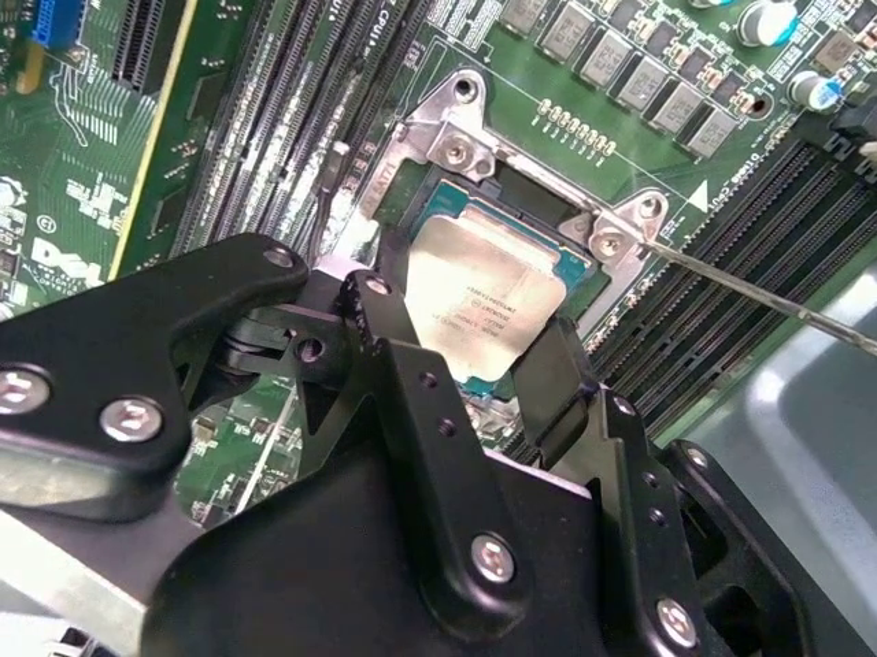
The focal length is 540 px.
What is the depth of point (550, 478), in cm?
9.1
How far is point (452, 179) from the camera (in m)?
0.136
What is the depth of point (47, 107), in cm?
13.3
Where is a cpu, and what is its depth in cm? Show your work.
Pixel: (480, 293)
Opposite edges: (410, 253), (540, 329)
Size in the image = √((540 - 410)² + (329 - 253)²) = 151 px
Real size ≈ 4.1 cm
Depth = focal length × real size / size in the image = 540 × 4.1 / 151 = 14.7 cm
